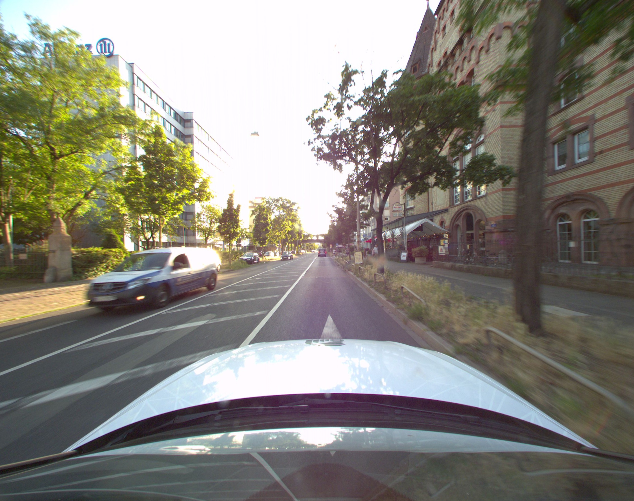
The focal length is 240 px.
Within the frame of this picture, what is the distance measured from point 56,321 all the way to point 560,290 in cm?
1270

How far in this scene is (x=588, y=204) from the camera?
11.4 metres

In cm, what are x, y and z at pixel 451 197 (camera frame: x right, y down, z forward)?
(1080, -425, 1965)

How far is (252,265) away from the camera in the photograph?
27.8 metres

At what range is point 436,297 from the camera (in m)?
6.03

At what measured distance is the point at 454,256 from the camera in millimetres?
12408

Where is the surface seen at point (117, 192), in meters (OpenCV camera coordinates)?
(-13.05, -3.59, 15.15)

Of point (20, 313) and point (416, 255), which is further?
point (416, 255)

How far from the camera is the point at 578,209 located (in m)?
11.9

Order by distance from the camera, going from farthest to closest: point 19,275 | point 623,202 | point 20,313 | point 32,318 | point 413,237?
point 413,237, point 19,275, point 623,202, point 20,313, point 32,318

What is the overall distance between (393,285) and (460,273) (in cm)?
431

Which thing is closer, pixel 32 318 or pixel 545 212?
pixel 32 318

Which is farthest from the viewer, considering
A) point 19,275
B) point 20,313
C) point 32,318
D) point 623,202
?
point 19,275

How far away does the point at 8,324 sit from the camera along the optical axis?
5.78 metres

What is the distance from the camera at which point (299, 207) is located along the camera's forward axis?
53.0m

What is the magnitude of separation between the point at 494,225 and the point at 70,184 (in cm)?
2530

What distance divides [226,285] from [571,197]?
58.0 feet

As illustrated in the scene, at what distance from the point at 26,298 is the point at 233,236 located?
1518cm

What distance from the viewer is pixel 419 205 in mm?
28740

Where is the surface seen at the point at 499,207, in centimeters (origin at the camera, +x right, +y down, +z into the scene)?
(1069, -245, 1423)

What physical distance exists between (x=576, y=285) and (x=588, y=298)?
1.40m

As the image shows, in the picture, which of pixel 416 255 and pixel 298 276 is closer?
pixel 298 276

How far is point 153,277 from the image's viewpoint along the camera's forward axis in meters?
6.82
